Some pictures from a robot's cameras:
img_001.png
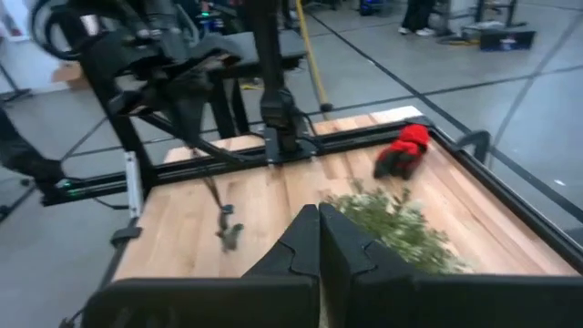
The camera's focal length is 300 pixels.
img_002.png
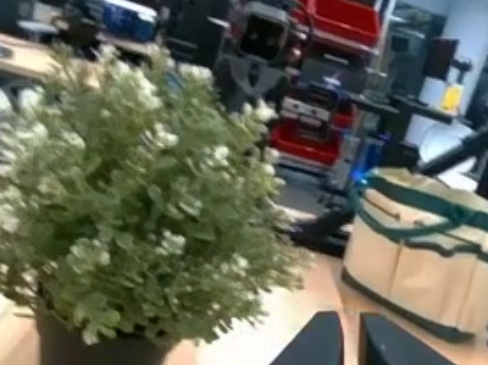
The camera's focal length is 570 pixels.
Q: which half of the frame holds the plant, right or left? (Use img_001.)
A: right
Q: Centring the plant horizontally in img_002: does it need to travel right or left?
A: right
